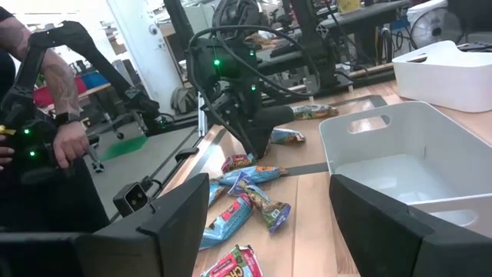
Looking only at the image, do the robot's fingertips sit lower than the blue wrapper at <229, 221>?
no
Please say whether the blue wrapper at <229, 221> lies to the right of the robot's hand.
no
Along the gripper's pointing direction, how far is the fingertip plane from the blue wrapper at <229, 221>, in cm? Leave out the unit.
16.9
